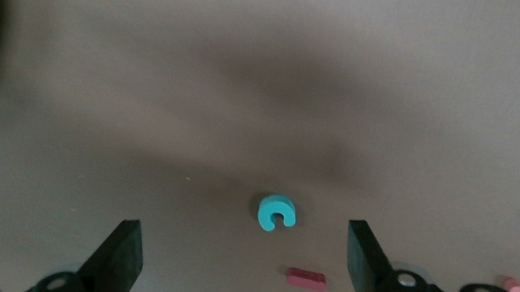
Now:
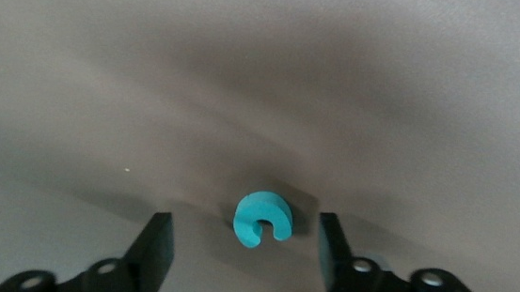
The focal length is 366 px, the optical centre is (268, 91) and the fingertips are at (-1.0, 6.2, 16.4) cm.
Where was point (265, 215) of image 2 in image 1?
[278, 210]
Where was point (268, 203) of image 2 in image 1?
[280, 202]
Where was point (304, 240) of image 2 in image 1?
[303, 226]
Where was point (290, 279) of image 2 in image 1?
[292, 252]
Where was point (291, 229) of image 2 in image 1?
[295, 218]
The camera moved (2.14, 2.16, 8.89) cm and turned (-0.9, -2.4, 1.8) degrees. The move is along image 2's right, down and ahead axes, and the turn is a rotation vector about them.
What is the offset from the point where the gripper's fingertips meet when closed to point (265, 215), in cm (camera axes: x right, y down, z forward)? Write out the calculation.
Same point in image 1: (278, 210)
Lens distortion: small
With the camera's turn undone = (278, 210) rotated by (0.9, 2.4, -1.8) degrees = (297, 203)
Disparity in x = 297 - 265 = 32 px
Pixels from centre = 297 - 268 = 29 px
Depth = (focal length · move right - pixels from centre · move ahead) / disparity = (366 · 2.14 - 29 · 8.89) / 32 = (783.24 - 257.81) / 32 = 525.43 / 32 = 16.4 cm
Right of the camera = (x - centre x) · depth / focal length = (265 - 268) · 16.4 / 366 = -0.1 cm
Down from the camera = (y - centre y) · depth / focal length = (215 - 91) · 16.4 / 366 = 5.6 cm
From the fingertips = (right, down, depth) - fingertips = (-0.1, 5.6, 16.4) - (-1.0, 6.2, 16.4) = (0.9, -0.6, 0.0) cm
Between the fingers? yes
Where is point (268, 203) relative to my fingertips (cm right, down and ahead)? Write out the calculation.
Same point in image 1: (280, 202)
Lens distortion: small
With the camera's turn undone = (280, 202) rotated by (0.9, 2.4, -1.8) degrees = (299, 195)
Disparity in x = 299 - 268 = 31 px
Pixels from centre = 299 - 268 = 31 px
Depth = (focal length · move right - pixels from centre · move ahead) / disparity = (366 · 2.14 - 31 · 8.89) / 31 = (783.24 - 275.59) / 31 = 507.65 / 31 = 16.4 cm
Right of the camera = (x - centre x) · depth / focal length = (268 - 268) · 16.4 / 366 = 0.0 cm
Down from the camera = (y - centre y) · depth / focal length = (203 - 91) · 16.4 / 366 = 5.0 cm
From the fingertips = (right, down, depth) - fingertips = (0.0, 5.0, 16.4) - (-1.0, 6.2, 16.4) = (1.0, -1.2, 0.0) cm
Between the fingers? maybe
